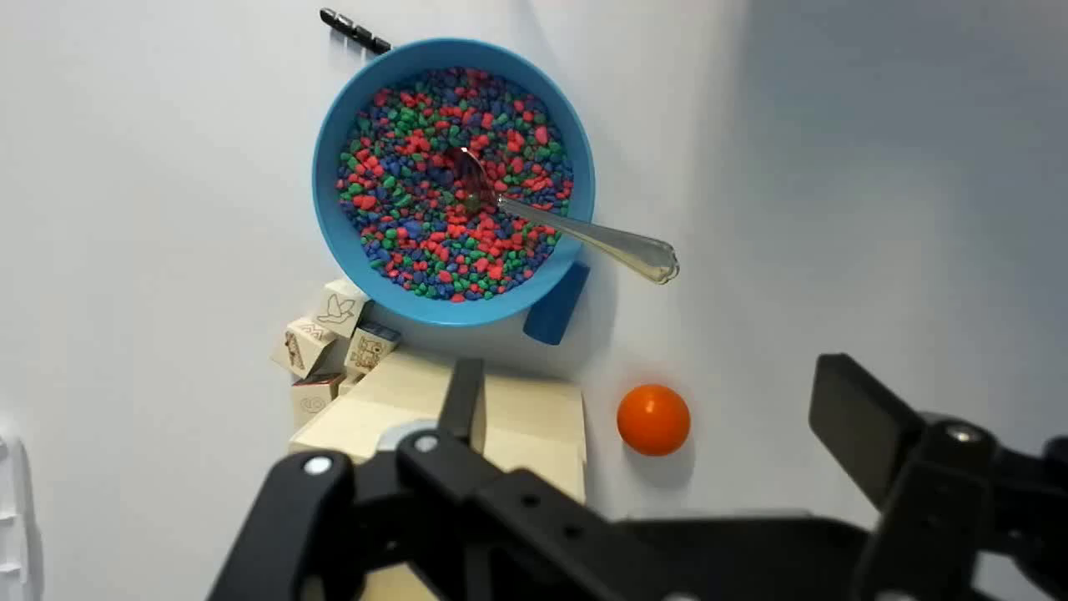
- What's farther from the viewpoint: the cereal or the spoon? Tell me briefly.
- I'd go with the cereal.
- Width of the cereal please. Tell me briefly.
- It's about 6 in across.
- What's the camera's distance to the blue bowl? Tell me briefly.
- About 16 in.
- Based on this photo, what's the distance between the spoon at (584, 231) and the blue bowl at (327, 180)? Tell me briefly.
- Approximately 7 in.
